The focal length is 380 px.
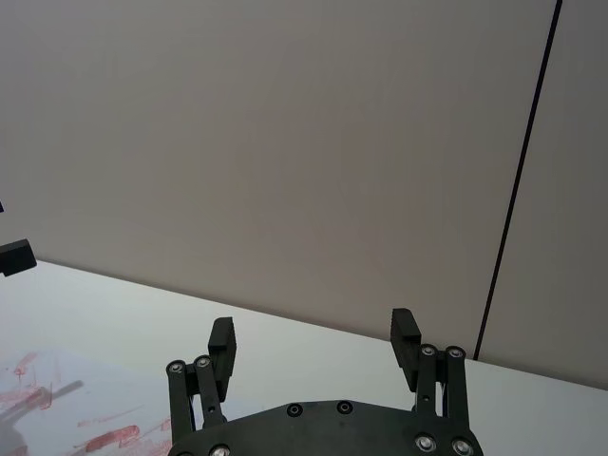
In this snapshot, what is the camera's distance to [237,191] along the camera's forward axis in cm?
45.2

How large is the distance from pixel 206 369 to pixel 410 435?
78 mm

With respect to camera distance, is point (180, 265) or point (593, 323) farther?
point (180, 265)

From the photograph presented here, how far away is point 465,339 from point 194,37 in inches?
17.68

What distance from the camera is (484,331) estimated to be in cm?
41.4

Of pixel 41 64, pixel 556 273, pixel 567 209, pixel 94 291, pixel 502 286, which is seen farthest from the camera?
pixel 94 291

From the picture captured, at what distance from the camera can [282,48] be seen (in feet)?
1.219

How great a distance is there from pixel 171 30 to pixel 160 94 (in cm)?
7.1

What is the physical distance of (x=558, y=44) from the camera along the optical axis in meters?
0.297

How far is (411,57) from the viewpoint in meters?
0.336

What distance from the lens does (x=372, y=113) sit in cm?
36.6

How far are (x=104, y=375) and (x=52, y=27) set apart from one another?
41.7 centimetres

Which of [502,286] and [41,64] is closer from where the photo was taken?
[502,286]

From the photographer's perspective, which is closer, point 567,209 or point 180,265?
point 567,209

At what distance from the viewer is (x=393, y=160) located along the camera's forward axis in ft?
1.235

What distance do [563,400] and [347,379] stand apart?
217 mm

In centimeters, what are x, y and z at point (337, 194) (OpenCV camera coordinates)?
(4.0, -3.7, 41.1)

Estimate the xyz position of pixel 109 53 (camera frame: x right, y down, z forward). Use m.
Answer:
(-0.227, -0.207, 0.439)

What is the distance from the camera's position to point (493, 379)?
398mm

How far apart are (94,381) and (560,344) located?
19.27 inches

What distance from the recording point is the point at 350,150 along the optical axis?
38.8 cm

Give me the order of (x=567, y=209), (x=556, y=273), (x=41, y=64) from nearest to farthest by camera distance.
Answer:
(x=567, y=209) < (x=556, y=273) < (x=41, y=64)

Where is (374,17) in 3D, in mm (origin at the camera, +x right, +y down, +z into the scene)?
(66, -190, 334)
